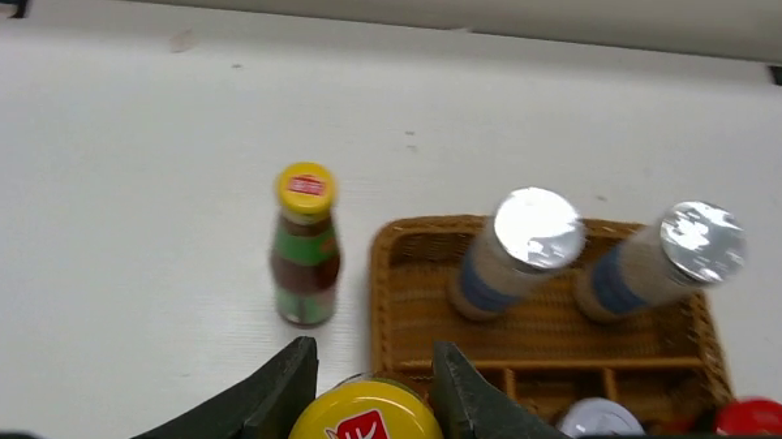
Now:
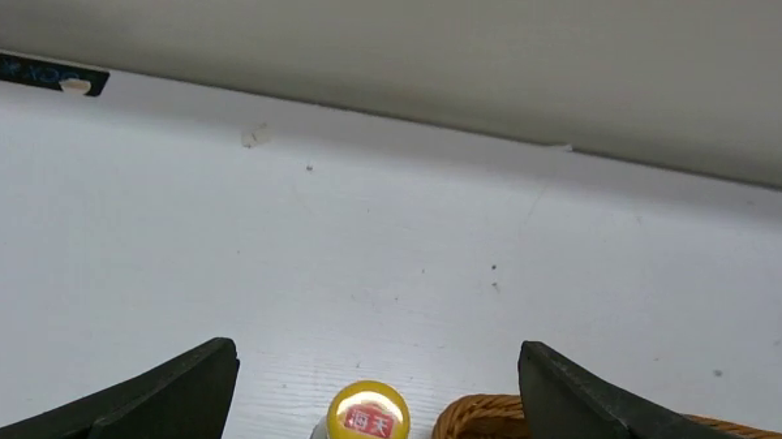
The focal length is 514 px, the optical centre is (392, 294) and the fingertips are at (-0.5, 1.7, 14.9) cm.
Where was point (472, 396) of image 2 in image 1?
[396, 222]
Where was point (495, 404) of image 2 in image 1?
[417, 225]
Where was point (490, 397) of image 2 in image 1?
[412, 221]
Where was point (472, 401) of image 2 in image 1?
[396, 226]
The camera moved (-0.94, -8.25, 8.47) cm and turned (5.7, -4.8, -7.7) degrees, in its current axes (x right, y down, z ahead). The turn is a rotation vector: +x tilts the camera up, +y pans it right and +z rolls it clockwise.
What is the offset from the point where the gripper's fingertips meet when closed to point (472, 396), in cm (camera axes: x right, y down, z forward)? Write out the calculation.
Match in image 1: (396, 222)
Lens distortion: small
Corrected for the turn = (396, 222) rotated by (-5.7, 4.8, 7.7) degrees = (445, 277)
Disparity in y = 277 - 396 = -119 px
Pixels from centre = 277 - 294 = -17 px
Depth = (focal length × move down - pixels from centre × move ahead) / disparity = (514 × (-8.25) - (-17) × 8.47) / (-119) = (-4240.5 - (-143.99)) / (-119) = -4096.51 / (-119) = 34.4 cm
Right of the camera = (x - centre x) × depth / focal length = (472 - 392) × 34.4 / 514 = 5.4 cm
Down from the camera = (y - centre y) × depth / focal length = (396 - 294) × 34.4 / 514 = 6.8 cm
Offset = (right, down, depth) - fingertips = (5.4, 6.8, 34.4) - (-0.5, 1.7, 14.9) = (5.9, 5.1, 19.5) cm
Is that point where the fingertips would close? no
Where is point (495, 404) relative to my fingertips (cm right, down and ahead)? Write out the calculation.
Match in image 1: (417, 225)
Lens distortion: small
Corrected for the turn = (417, 225) rotated by (-5.7, 4.8, 7.7) degrees = (466, 283)
Disparity in y = 283 - 404 = -121 px
Pixels from centre = 283 - 294 = -11 px
Depth = (focal length × move down - pixels from centre × move ahead) / disparity = (514 × (-8.25) - (-11) × 8.47) / (-121) = (-4240.5 - (-93.17)) / (-121) = -4147.33 / (-121) = 34.3 cm
Right of the camera = (x - centre x) × depth / focal length = (495 - 392) × 34.3 / 514 = 6.9 cm
Down from the camera = (y - centre y) × depth / focal length = (404 - 294) × 34.3 / 514 = 7.3 cm
Offset = (right, down, depth) - fingertips = (6.9, 7.3, 34.3) - (-0.5, 1.7, 14.9) = (7.4, 5.6, 19.4) cm
Is that point where the fingertips would close? no
